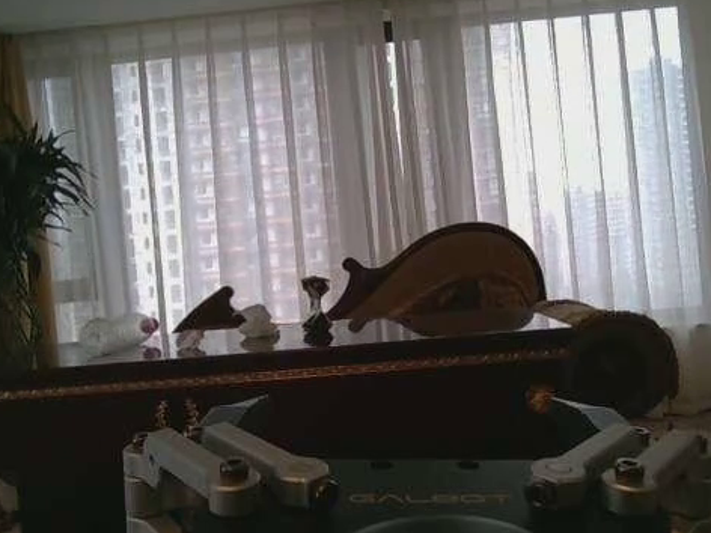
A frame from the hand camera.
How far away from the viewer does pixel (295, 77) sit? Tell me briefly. 10.4 ft from the camera.
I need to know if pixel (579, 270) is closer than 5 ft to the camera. Nope
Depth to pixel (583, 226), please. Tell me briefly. Maybe 10.0 ft.
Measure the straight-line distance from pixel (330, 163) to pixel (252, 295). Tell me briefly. Around 2.7 ft, point to point.
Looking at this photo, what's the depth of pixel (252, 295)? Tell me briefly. Estimated at 10.3 ft.
